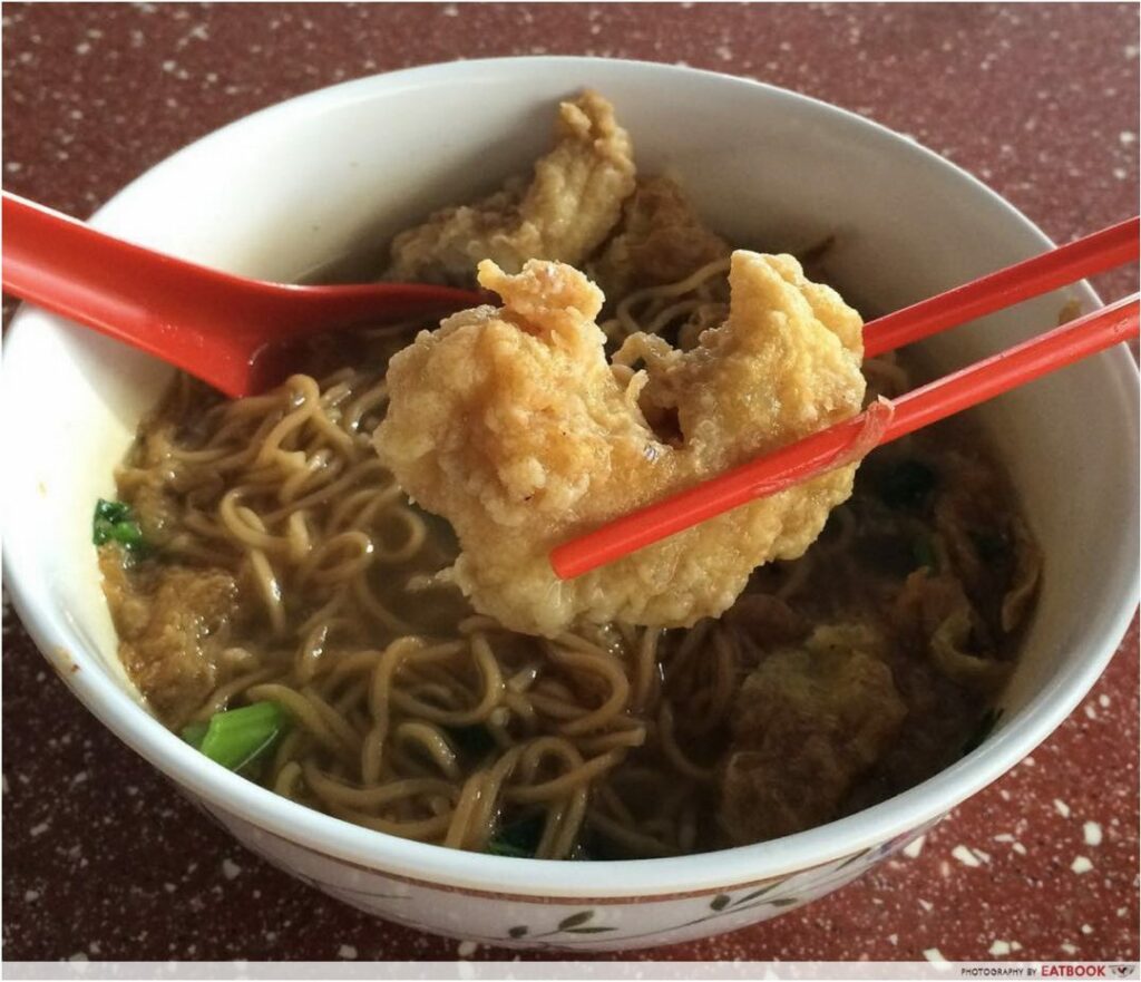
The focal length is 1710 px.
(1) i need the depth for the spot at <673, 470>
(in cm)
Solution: 23.6 cm
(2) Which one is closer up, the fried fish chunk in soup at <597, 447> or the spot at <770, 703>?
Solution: The fried fish chunk in soup at <597, 447>
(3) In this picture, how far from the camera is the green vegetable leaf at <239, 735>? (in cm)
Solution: 26.4 cm
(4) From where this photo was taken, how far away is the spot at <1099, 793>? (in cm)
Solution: 28.5 cm
